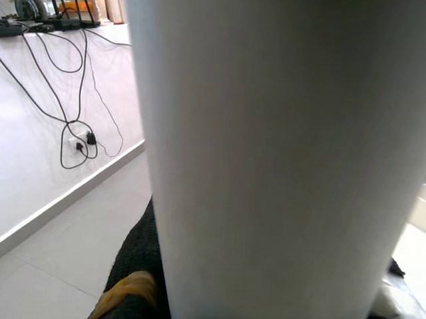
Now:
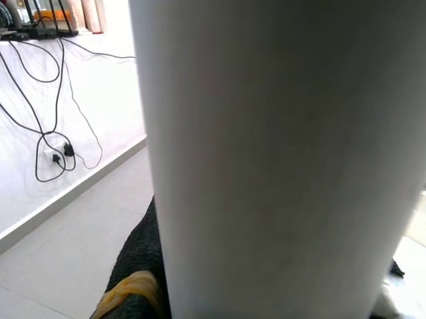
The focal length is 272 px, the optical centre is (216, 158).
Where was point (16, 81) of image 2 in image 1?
[42, 71]
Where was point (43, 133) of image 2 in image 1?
[67, 122]
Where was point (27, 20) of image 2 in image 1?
[53, 13]
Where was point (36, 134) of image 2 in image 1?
[61, 123]
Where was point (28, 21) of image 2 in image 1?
[53, 13]
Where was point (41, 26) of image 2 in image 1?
[65, 18]
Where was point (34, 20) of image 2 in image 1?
[59, 12]
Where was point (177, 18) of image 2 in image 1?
out of view
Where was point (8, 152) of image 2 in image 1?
[36, 140]
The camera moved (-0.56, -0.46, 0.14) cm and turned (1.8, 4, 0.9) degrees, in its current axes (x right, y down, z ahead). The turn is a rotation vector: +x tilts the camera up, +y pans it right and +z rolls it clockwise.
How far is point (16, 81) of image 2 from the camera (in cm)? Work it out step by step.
Same point in image 1: (42, 71)
Lens distortion: small
With the camera's turn undone = (42, 71) rotated by (-1.8, -4, -0.9) degrees = (14, 79)
Parallax in x = 14 - 16 = -2 px, too small to triangulate
Depth by eye ~ 102.1 cm
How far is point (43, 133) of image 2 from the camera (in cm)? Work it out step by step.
Same point in image 1: (67, 122)
Lens distortion: small
With the camera's turn undone = (67, 122) rotated by (-1.8, -4, -0.9) degrees = (41, 132)
Parallax in x = 41 - 43 = -2 px, too small to triangulate
Depth by eye ~ 116.5 cm
